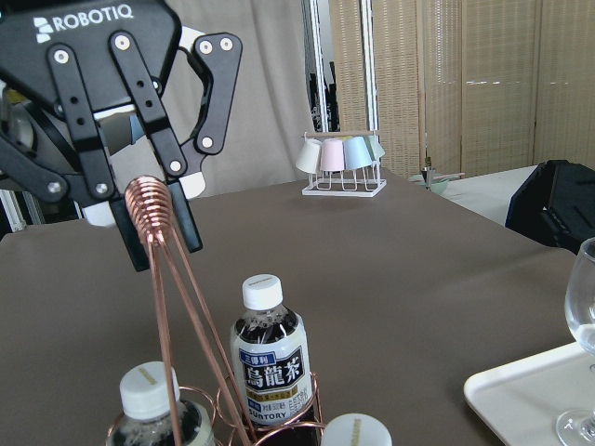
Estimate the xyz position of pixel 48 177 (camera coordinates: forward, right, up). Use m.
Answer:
(0.196, -0.114, 0.020)

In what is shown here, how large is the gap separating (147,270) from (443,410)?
66.5 cm

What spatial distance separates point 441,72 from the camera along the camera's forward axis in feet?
6.544

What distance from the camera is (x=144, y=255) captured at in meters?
0.213

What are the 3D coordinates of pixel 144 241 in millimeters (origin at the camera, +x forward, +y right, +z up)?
(189, -68, -9)

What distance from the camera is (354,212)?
1.103 meters

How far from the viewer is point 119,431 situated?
0.234 meters

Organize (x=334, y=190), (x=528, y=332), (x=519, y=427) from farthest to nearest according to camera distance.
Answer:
(x=334, y=190)
(x=528, y=332)
(x=519, y=427)

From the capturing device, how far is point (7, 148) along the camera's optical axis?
18.9 centimetres

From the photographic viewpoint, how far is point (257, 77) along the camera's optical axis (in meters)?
1.930

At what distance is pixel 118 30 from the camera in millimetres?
192

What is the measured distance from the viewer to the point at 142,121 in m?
0.199

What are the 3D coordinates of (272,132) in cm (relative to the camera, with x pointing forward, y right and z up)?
(200.2, -12.0, 41.6)

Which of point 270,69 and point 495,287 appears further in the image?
point 270,69

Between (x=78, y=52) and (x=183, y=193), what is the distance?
77 millimetres

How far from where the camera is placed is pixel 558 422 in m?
0.426

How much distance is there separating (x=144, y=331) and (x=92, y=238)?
588 millimetres

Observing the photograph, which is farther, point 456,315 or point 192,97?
point 192,97

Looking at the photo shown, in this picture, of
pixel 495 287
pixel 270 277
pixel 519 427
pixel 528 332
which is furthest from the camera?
pixel 495 287

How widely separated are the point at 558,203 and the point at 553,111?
5.508ft

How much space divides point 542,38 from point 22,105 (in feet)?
8.079

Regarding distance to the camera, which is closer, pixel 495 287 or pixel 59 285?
pixel 495 287

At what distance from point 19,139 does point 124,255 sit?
870 millimetres
